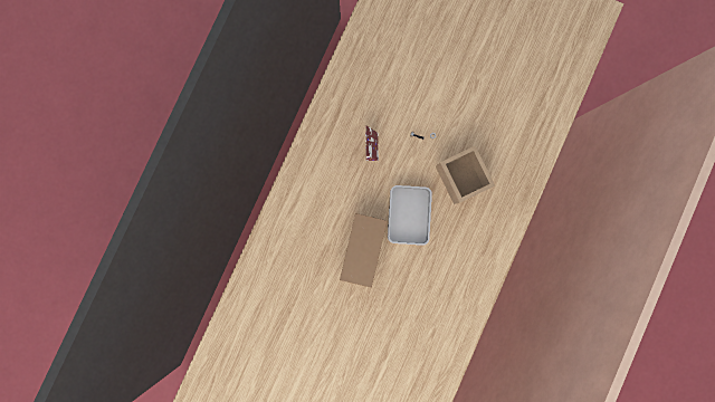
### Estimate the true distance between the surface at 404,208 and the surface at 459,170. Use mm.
154 millimeters

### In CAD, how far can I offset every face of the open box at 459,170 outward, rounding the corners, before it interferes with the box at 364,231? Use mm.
159 millimeters

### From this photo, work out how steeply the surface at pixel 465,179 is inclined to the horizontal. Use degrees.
0 degrees

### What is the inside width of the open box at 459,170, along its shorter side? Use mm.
69 millimeters

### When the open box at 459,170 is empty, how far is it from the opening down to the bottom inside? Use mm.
63 millimeters

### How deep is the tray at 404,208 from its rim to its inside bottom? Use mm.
25 millimeters

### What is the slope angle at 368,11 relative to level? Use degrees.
0 degrees

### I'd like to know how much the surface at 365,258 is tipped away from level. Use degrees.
0 degrees

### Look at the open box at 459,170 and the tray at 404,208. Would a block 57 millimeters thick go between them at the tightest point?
nope

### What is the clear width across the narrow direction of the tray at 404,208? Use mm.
86 millimeters

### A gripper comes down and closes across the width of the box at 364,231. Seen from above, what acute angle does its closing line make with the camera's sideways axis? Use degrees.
15 degrees

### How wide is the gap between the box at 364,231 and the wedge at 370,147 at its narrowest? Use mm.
126 millimeters

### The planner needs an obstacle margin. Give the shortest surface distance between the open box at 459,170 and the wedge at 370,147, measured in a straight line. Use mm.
132 millimeters

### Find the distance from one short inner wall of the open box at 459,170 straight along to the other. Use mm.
81 millimeters

